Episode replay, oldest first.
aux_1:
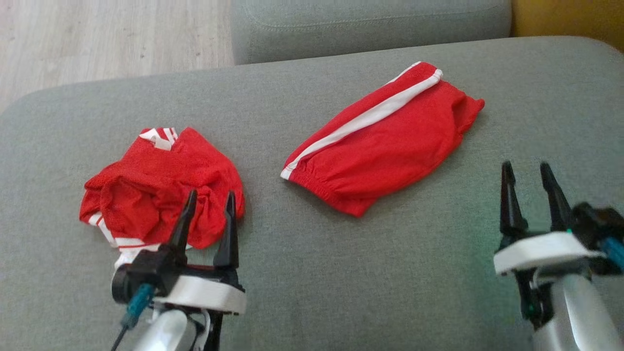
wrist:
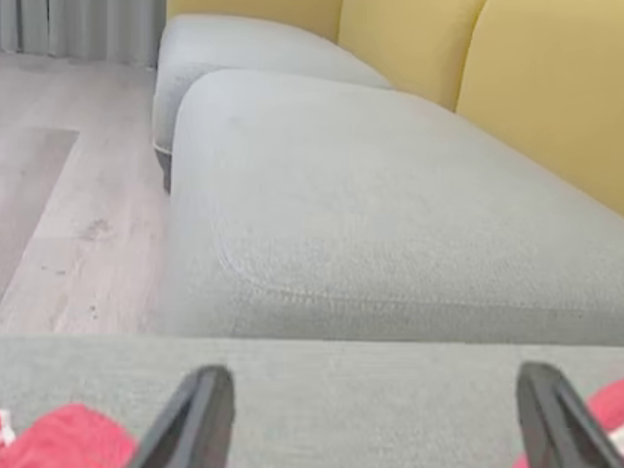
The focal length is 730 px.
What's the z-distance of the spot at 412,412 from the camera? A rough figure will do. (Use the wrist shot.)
350 millimeters
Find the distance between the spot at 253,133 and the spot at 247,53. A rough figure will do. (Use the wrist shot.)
904 millimeters
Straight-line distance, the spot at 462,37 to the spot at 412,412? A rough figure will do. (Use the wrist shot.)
1461 millimeters
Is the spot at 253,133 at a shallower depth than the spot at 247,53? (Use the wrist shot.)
yes
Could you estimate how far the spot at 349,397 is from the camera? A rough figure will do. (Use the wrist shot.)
360 millimeters
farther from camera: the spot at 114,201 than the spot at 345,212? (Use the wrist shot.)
yes
